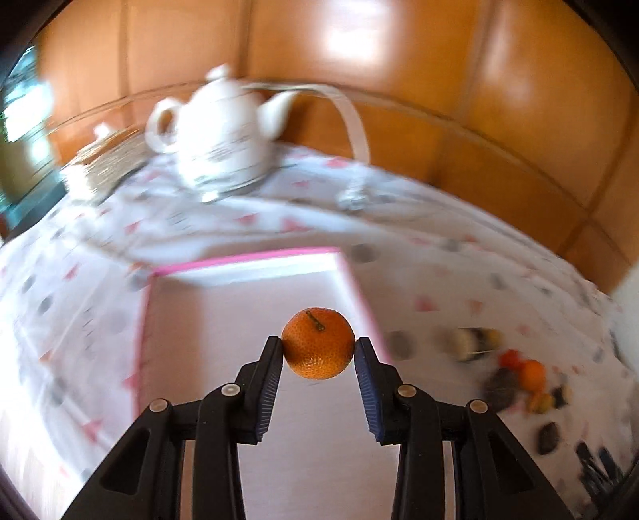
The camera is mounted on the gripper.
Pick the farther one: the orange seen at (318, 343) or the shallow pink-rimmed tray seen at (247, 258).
shallow pink-rimmed tray

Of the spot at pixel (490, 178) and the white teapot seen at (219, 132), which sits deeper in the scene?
spot at pixel (490, 178)

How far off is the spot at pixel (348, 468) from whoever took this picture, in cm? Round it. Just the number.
14

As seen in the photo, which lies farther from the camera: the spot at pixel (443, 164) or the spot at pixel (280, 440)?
spot at pixel (443, 164)

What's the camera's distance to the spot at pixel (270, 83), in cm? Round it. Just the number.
33

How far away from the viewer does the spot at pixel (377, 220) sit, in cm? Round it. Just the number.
34

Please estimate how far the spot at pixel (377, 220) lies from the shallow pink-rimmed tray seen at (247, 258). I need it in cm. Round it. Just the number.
20

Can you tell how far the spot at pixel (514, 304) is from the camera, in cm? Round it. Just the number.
28

